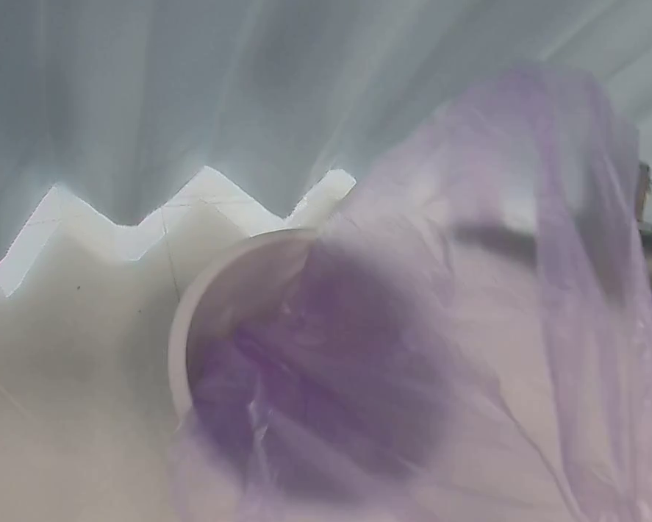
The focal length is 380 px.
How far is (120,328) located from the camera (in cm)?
45.7

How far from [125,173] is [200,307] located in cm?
24.5

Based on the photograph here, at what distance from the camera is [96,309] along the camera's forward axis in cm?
45.9

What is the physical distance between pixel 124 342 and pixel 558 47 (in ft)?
2.07

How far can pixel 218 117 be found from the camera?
50.9 centimetres

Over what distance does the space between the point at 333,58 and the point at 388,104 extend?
192 millimetres

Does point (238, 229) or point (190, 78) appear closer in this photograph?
point (190, 78)

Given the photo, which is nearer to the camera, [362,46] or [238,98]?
[362,46]

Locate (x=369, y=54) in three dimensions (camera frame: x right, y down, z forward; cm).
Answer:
(3.3, -20.9, 37.7)

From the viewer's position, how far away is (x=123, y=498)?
35.2cm

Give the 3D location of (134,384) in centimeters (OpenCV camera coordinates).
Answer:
(-23.0, 13.1, 42.7)

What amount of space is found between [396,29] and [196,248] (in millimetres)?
372

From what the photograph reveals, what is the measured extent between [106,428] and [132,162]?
0.925 feet

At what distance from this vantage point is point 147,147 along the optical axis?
0.41 metres

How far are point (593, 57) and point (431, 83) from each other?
0.25 metres

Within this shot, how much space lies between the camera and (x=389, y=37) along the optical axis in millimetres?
357

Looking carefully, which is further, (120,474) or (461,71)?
(461,71)

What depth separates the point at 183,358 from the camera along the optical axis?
229 millimetres

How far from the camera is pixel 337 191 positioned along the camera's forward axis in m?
0.72

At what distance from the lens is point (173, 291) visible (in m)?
0.51

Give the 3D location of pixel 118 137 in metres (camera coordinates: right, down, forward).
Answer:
(-0.210, -0.129, 0.381)
